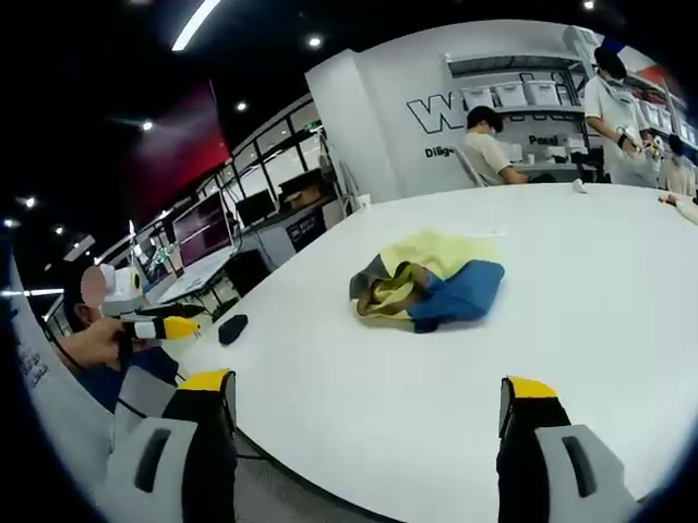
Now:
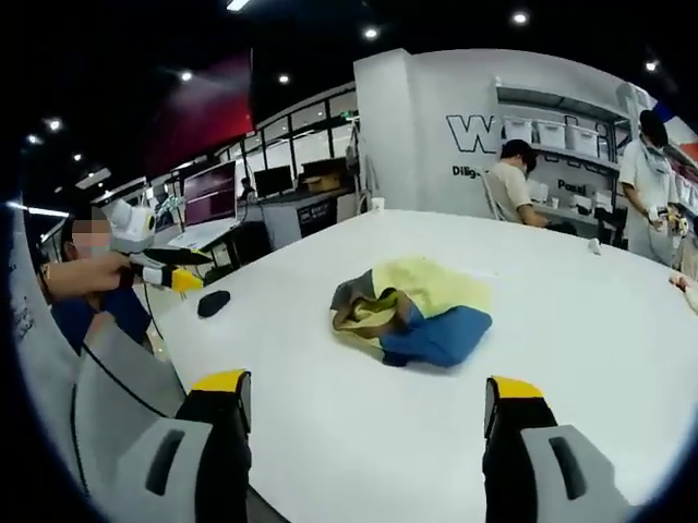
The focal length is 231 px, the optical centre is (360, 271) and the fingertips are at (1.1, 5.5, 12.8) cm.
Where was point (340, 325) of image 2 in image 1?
[365, 310]
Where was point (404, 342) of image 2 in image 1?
[429, 307]
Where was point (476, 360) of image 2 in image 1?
[498, 308]
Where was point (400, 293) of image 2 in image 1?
[414, 265]
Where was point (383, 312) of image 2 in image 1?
[402, 287]
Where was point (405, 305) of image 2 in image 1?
[421, 274]
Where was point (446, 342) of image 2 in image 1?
[468, 296]
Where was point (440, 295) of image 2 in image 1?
[450, 258]
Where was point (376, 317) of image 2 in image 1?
[397, 294]
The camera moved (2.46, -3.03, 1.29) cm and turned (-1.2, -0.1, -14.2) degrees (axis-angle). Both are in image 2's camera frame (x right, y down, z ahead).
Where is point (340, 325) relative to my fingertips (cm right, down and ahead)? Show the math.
Same point in image 1: (365, 310)
Lens distortion: small
With the camera's turn undone = (365, 310) rotated by (1.2, 0.1, 14.2) degrees = (356, 305)
Disparity in y = 305 - 325 = -20 px
Pixels from centre = 305 - 271 = 34 px
Depth = (focal length * move down - pixels from centre * move ahead) / disparity = (231 * (-3.03) - 34 * 1.29) / (-20) = (-699.93 - 43.86) / (-20) = -743.79 / (-20) = 37.2 cm
Right of the camera = (x - centre x) * depth / focal length = (340 - 360) * 37.2 / 231 = -3.2 cm
Down from the camera = (y - centre y) * depth / focal length = (325 - 271) * 37.2 / 231 = 8.7 cm
From the fingertips = (right, down, depth) - fingertips = (-3.2, 8.7, 37.2) - (1.1, 5.5, 12.8) = (-4.3, 3.2, 24.4) cm
Between the fingers? no
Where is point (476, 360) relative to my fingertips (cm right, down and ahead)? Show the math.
Same point in image 1: (498, 308)
Lens distortion: too large to triangulate
Depth ≈ 28.9 cm
Right of the camera ≈ 16.7 cm
Down from the camera ≈ 12.9 cm
From the fingertips = (right, down, depth) - fingertips = (16.7, 12.9, 28.9) - (1.1, 5.5, 12.8) = (15.6, 7.4, 16.1) cm
Between the fingers? no
